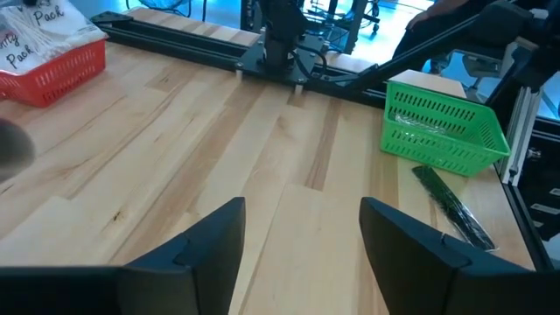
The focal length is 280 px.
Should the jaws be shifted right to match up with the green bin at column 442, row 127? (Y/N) Y
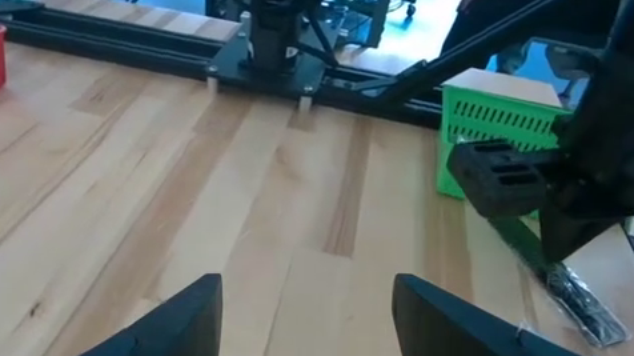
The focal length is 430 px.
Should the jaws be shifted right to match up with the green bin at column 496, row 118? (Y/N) Y
